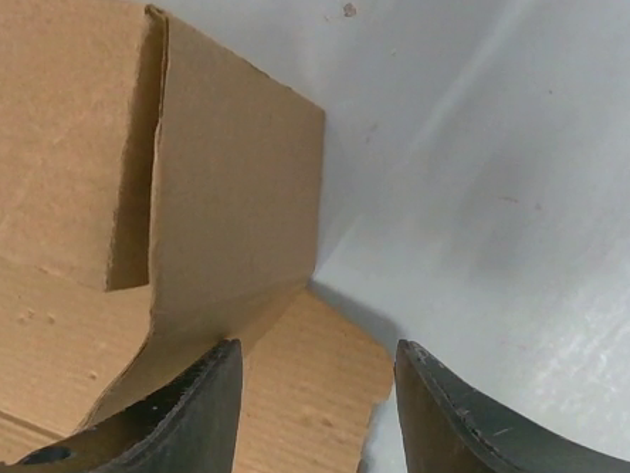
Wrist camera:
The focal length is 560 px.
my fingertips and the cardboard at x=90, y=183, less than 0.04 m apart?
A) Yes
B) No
B
